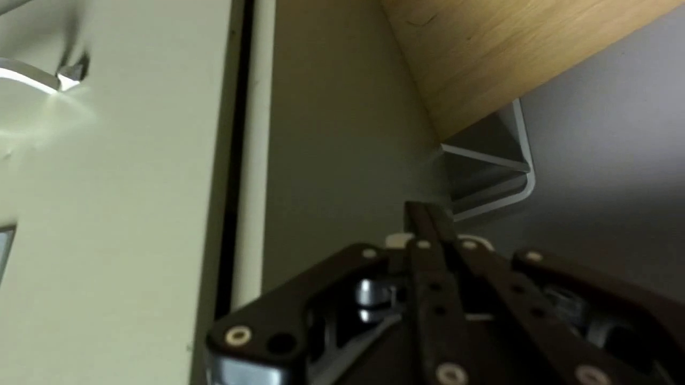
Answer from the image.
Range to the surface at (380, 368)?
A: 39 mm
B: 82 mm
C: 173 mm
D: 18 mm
B: 82 mm
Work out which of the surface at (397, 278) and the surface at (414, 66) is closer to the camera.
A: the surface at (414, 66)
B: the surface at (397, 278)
B: the surface at (397, 278)
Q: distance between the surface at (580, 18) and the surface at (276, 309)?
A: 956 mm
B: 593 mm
B: 593 mm
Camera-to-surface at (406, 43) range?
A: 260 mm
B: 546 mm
B: 546 mm
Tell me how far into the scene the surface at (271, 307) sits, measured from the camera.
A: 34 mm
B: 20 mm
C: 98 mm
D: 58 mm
C: 98 mm
